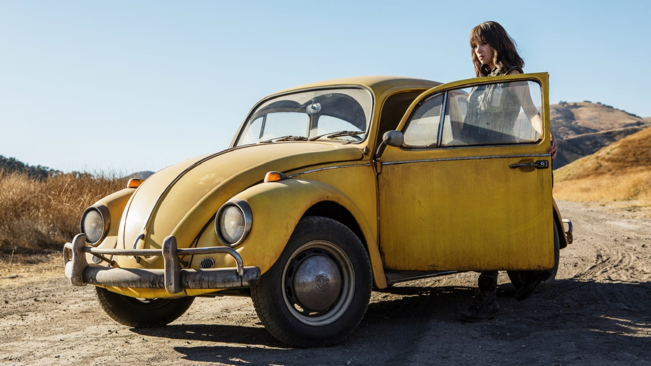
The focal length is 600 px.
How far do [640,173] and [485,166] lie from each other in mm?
39052

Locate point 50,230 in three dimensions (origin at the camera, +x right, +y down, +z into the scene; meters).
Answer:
(-4.96, 0.85, 10.73)

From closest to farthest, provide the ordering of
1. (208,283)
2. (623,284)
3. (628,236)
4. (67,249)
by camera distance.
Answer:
1. (208,283)
2. (67,249)
3. (623,284)
4. (628,236)

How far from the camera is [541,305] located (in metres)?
5.44

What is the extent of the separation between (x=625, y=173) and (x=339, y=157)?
45.9 metres

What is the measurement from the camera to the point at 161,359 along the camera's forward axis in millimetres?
3674

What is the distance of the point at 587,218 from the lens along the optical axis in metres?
15.2

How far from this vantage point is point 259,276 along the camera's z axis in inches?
140

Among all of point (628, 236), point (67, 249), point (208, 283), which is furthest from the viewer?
point (628, 236)

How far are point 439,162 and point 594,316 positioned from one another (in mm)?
1898

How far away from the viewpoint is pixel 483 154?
4547 mm

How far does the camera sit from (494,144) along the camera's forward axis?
4.59 meters

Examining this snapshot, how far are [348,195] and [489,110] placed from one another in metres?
1.32

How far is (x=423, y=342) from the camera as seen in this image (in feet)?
13.0

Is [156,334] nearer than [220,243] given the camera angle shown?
No

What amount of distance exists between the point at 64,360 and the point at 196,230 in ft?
3.71

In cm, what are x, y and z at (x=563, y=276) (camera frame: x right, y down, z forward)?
(276, 109, 690)

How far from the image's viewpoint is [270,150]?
4.56 meters

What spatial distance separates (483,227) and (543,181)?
1.84 ft

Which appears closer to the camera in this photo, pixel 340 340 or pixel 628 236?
pixel 340 340

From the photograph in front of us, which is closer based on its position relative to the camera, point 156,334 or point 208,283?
point 208,283

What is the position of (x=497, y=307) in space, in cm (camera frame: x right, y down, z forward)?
(143, 104, 496)

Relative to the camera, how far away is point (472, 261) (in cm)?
454
